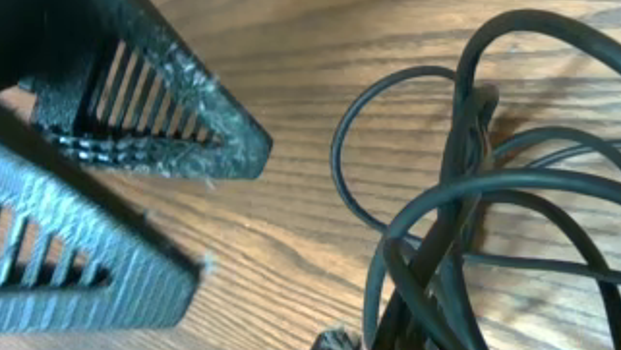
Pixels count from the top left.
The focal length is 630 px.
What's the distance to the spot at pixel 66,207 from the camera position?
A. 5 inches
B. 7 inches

A.

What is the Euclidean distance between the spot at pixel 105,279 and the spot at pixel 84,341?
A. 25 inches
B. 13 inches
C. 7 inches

B.

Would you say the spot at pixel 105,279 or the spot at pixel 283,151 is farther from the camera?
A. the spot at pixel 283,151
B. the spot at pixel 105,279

A.

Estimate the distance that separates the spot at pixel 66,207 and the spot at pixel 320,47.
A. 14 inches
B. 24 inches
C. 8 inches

C.

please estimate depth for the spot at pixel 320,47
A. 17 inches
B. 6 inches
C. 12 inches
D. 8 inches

C.

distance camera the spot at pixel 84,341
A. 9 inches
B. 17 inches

B.

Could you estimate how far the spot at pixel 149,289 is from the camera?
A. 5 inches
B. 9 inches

A.

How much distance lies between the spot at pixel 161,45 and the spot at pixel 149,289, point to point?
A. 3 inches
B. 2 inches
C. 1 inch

A.

